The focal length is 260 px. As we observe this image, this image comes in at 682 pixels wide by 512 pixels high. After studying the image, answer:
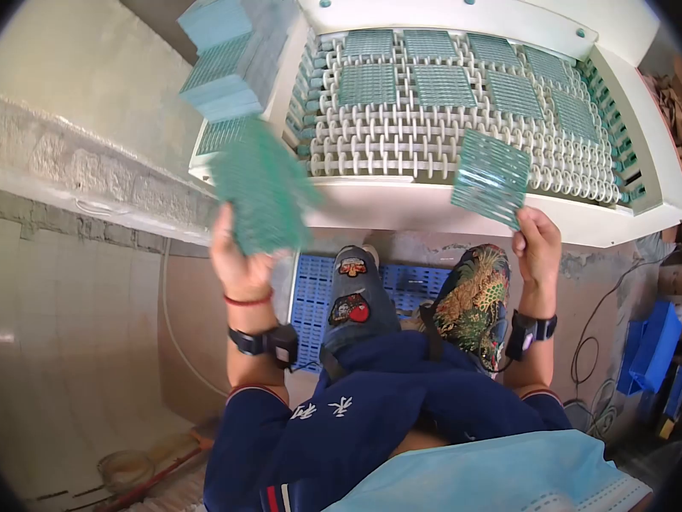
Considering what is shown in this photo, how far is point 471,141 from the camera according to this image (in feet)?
0.974

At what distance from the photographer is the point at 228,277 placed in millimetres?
290

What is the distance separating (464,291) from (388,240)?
77.9 centimetres

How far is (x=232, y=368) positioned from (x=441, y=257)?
1093mm

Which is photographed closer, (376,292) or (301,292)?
(376,292)

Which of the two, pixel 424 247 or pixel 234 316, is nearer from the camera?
pixel 234 316

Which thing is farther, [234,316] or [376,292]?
[376,292]

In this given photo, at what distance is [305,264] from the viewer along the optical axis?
137.5 centimetres

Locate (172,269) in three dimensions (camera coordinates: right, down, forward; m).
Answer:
(-1.286, 0.104, 1.714)

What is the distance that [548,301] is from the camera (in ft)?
0.927

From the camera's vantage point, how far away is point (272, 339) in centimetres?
33.2

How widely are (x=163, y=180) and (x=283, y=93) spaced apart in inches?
16.62

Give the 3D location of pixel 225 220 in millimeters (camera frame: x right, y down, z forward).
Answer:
(-121, -38, 256)

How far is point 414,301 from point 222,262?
1.070 m

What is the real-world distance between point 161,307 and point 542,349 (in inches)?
90.38

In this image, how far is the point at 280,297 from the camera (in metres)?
1.424

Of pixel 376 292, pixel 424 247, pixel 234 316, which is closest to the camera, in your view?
pixel 234 316

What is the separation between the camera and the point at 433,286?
1.181 metres

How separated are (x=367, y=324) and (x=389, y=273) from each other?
2.441ft

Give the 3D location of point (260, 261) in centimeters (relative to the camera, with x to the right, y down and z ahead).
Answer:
(-9.3, 0.6, 29.7)

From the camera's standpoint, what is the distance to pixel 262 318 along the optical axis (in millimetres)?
324

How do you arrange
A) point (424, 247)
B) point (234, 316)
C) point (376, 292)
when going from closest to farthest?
point (234, 316), point (376, 292), point (424, 247)

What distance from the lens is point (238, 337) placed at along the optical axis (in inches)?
13.10
